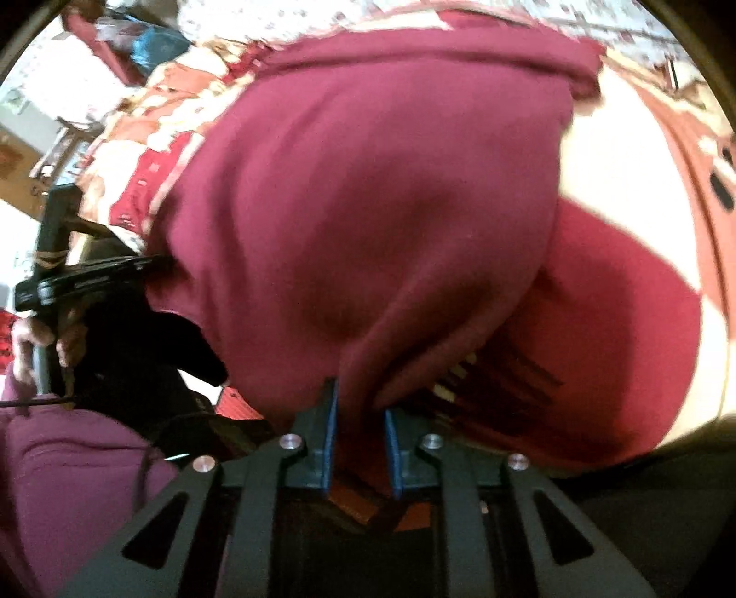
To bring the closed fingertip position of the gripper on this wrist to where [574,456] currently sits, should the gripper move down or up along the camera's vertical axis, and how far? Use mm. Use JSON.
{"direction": "down", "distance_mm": 35}

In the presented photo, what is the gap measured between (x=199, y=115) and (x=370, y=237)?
39.5 cm

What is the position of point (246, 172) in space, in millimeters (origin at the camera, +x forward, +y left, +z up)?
(188, 85, 111)

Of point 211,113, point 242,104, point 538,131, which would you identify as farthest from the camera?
point 211,113

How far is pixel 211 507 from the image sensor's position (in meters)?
0.053

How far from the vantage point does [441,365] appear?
0.105 meters

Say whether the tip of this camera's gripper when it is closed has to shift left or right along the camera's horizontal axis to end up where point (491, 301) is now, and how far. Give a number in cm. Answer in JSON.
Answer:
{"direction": "right", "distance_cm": 5.3}

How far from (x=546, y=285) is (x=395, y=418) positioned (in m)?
0.085

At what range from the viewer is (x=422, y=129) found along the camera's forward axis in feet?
0.430

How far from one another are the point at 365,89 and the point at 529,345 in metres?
0.204

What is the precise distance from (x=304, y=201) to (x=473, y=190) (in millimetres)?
96

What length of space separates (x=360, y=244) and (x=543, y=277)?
0.090 m

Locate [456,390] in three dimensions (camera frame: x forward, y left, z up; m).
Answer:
(0.120, -0.046, -0.035)

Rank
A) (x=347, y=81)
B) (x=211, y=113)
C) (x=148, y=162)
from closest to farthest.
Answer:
(x=347, y=81)
(x=211, y=113)
(x=148, y=162)

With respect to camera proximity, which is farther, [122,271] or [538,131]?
[122,271]

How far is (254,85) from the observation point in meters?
0.251

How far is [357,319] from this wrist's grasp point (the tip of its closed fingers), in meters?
0.037

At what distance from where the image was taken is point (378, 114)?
0.481 feet

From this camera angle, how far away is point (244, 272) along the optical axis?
0.182 m

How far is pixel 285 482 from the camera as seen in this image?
2.57 inches

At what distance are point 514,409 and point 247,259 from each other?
0.181 metres

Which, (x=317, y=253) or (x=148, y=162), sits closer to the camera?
(x=317, y=253)

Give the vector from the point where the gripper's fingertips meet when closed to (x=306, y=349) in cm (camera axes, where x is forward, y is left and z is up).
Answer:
(3.0, 3.0, 1.6)

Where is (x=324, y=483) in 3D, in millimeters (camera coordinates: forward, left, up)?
(65, 8, -45)

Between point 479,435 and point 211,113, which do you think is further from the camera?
point 211,113

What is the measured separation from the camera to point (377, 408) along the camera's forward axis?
110mm

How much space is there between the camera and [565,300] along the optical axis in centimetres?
9.8
